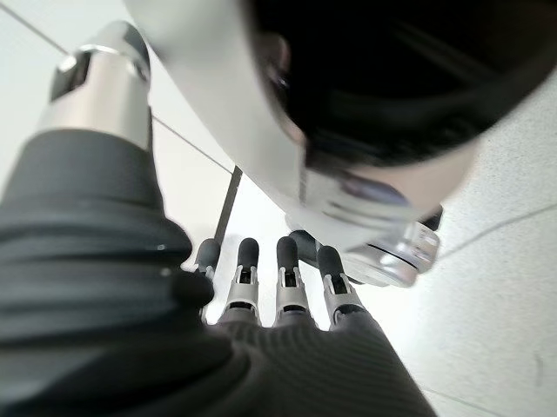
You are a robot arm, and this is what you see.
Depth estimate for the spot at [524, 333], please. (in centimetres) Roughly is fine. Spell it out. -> forty-three centimetres
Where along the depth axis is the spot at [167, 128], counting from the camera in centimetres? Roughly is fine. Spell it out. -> thirty-seven centimetres
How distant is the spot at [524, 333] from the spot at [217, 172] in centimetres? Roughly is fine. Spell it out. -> fifty-six centimetres
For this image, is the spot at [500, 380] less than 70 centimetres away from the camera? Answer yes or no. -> yes
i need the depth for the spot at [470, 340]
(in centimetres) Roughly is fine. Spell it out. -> forty-five centimetres
